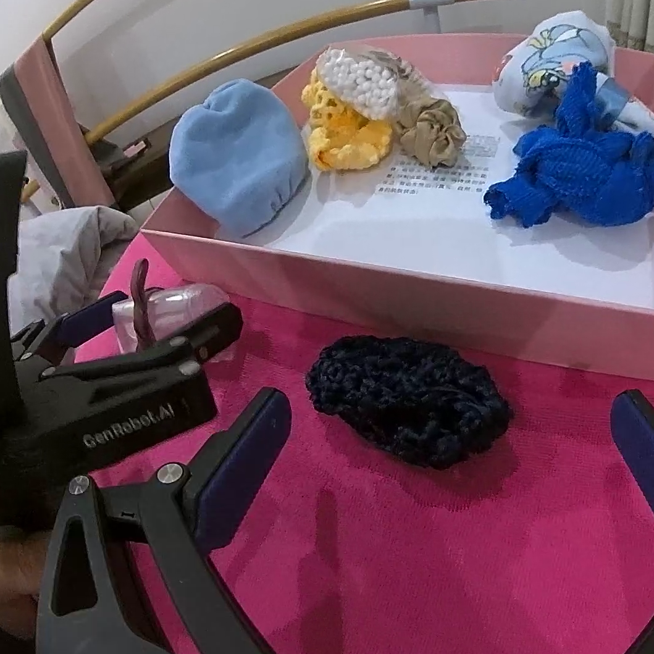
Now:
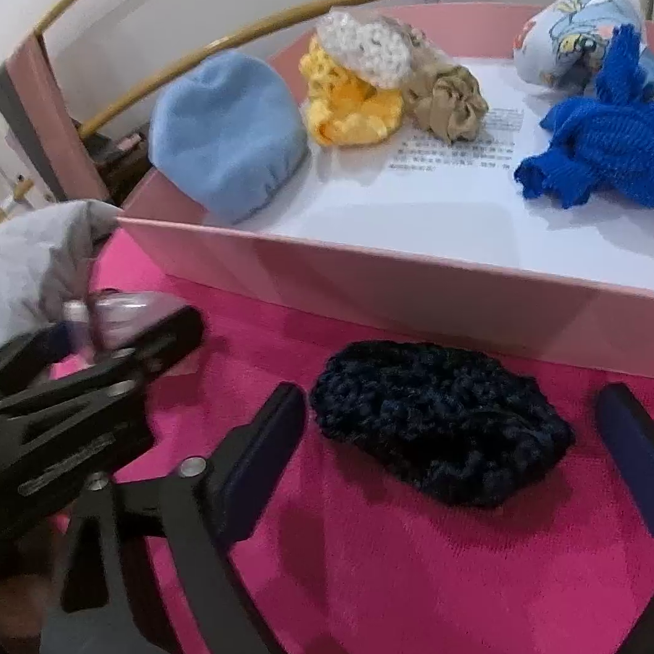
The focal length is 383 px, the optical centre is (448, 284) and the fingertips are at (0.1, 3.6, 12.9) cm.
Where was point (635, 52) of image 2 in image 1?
[590, 88]
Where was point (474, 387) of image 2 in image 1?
[434, 371]
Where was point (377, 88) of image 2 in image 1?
[369, 118]
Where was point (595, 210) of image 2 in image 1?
[554, 229]
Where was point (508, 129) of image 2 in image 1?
[484, 155]
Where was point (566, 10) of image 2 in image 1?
[537, 45]
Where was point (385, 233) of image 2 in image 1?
[373, 248]
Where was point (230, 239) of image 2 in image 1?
[241, 252]
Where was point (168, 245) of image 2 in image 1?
[186, 255]
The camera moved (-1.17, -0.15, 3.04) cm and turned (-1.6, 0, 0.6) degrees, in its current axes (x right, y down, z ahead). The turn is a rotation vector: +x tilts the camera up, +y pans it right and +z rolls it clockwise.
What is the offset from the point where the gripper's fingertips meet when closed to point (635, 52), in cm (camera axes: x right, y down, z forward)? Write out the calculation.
In image 1: (590, 88)
Lens distortion: too large to triangulate
Depth by eye ≈ 13.1 cm
Right of the camera ≈ 8.3 cm
Down from the camera ≈ -10.2 cm
Offset = (right, down, depth) − fingertips = (8.3, -10.2, 13.1) − (0.1, 3.6, 12.9) = (8.2, -13.8, 0.2) cm
Would closing now pinch that exact spot? no
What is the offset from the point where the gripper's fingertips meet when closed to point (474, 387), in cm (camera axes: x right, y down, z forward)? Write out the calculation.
In image 1: (434, 371)
Lens distortion: small
Corrected for the turn = (434, 371) rotated by (1.6, 0, -0.6) degrees = (435, 360)
Shift in x = 435 − 474 = -39 px
Pixels from centre = 435 − 448 = -13 px
Depth = (focal length × move right − pixels from centre × move ahead) ÷ shift = (383 × (-1.17) − (-13) × 3.04) ÷ (-39) = (-448.11 − (-39.52)) ÷ (-39) = -408.59 ÷ (-39) = 10.5 cm
Right of the camera = (x − centre x) × depth ÷ focal length = (474 − 448) × 10.5 ÷ 383 = 0.7 cm
Down from the camera = (y − centre y) × depth ÷ focal length = (387 − 284) × 10.5 ÷ 383 = 2.8 cm
Offset = (right, down, depth) − fingertips = (0.7, 2.8, 10.5) − (0.1, 3.6, 12.9) = (0.6, -0.8, -2.4) cm
Would closing now pinch that exact spot? maybe
